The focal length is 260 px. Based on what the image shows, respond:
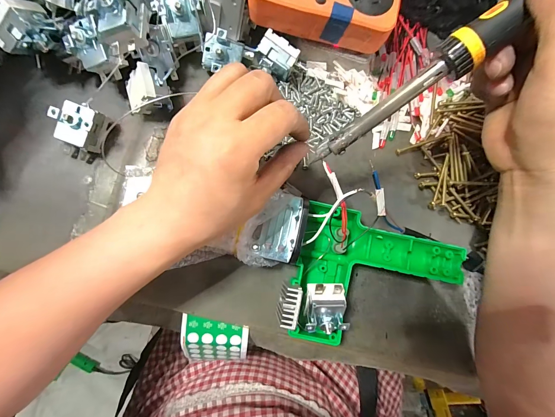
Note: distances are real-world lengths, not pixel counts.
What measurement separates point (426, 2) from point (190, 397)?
499 mm

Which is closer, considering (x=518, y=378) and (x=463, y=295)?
(x=518, y=378)

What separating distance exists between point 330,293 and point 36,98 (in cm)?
32.5

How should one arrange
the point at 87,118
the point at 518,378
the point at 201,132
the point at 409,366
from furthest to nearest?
the point at 409,366 > the point at 87,118 > the point at 518,378 > the point at 201,132

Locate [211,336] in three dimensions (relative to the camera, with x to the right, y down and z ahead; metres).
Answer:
(-0.062, 0.119, 0.246)

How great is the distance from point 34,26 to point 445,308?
0.44m

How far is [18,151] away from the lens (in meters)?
0.24

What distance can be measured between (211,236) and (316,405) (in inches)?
9.69

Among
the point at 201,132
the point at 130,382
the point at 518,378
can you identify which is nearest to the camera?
the point at 201,132

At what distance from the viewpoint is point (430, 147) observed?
11.09 inches

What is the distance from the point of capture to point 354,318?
0.26 meters

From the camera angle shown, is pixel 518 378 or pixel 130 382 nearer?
pixel 518 378

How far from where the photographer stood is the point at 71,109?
0.22 m

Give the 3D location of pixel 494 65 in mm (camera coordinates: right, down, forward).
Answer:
(135, -89, 164)

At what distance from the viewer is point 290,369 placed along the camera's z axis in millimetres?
324

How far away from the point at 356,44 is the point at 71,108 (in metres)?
0.26

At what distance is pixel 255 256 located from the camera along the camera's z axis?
21.7cm

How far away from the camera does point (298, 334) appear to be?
0.23 m

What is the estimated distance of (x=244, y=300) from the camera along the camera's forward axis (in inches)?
9.75

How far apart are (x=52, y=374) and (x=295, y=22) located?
1.085ft

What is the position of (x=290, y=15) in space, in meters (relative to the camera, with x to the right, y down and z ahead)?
(0.011, -0.164, 0.223)

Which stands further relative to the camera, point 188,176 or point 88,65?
point 88,65

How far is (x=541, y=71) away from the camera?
0.452 feet
